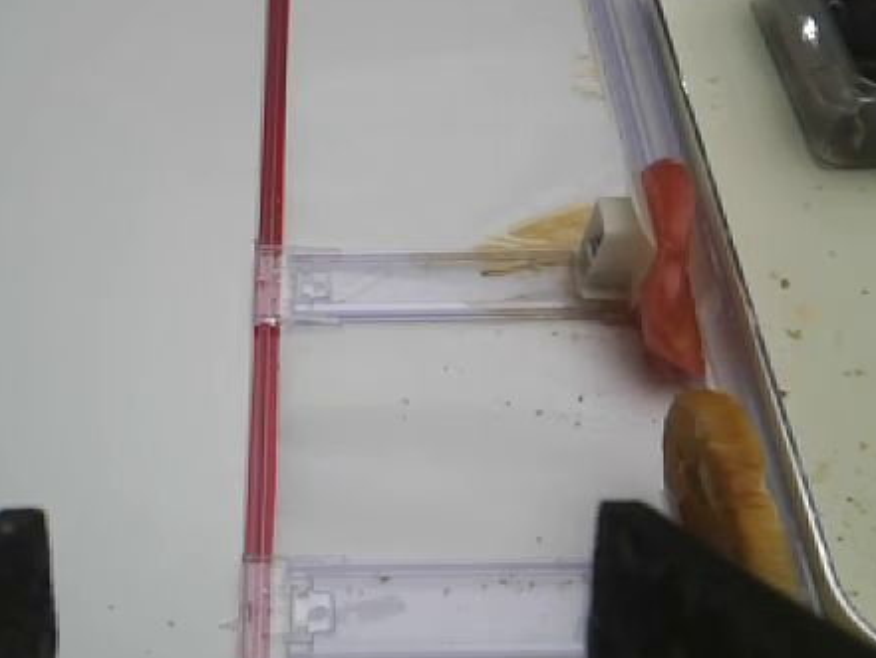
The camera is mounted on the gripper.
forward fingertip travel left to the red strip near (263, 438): 22.9 centimeters
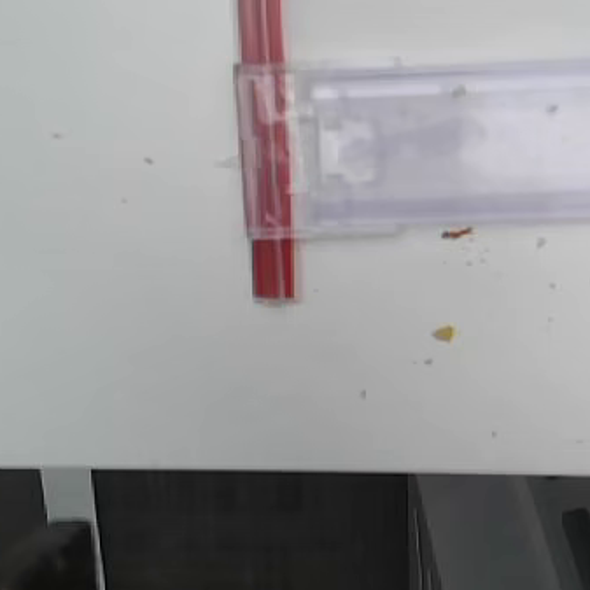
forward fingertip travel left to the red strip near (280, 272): 10.4 centimeters
